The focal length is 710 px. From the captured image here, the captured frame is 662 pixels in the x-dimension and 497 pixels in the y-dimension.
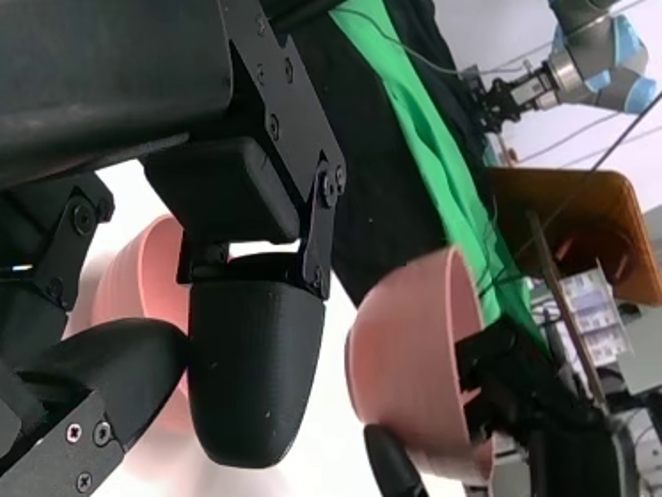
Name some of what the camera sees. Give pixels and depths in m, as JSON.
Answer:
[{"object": "held bowl", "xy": [423, 357], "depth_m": 0.309}]

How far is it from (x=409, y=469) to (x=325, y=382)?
12.44 inches

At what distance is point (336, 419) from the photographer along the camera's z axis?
23.74 inches

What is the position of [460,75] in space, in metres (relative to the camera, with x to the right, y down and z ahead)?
(0.240, -0.325, 1.390)

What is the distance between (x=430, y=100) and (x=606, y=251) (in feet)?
1.30

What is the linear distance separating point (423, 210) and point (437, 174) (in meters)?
0.05

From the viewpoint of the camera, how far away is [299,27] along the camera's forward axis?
862 mm

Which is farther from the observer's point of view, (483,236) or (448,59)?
(448,59)

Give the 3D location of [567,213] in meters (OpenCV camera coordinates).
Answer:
(0.385, -0.055, 1.218)

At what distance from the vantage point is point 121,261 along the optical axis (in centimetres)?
32.6

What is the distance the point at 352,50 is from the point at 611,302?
0.54m

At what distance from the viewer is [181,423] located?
37.3cm

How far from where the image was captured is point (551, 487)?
0.28 metres

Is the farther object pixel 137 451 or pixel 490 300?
pixel 490 300

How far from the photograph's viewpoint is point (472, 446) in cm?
31.4

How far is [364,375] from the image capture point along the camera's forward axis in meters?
0.33

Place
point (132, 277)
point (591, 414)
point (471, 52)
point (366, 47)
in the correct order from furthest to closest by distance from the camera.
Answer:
point (471, 52)
point (366, 47)
point (132, 277)
point (591, 414)

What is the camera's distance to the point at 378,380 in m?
0.33
